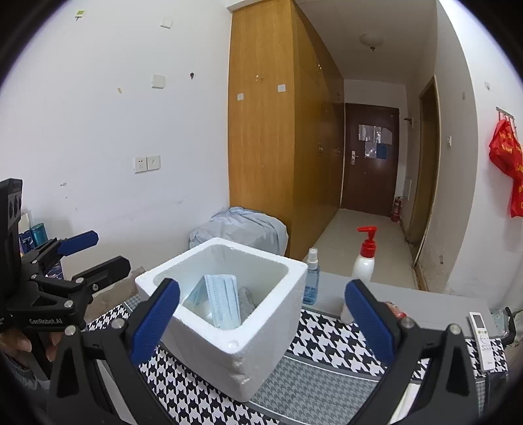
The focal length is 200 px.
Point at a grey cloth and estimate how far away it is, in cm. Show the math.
Position in the image: (249, 228)
Opposite edges: (201, 226), (287, 233)
Apparent size = √((287 − 201)² + (233 − 226)²) = 86 px
Real size ≈ 63.7 cm
Distance from the camera = focal length × real size ÷ apparent size = 200 × 63.7 ÷ 86 = 148.1 cm
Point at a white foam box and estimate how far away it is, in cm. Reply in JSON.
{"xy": [235, 360], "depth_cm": 14.7}
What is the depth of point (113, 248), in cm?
90.1
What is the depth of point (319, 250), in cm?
215.1
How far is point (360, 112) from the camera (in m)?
2.920
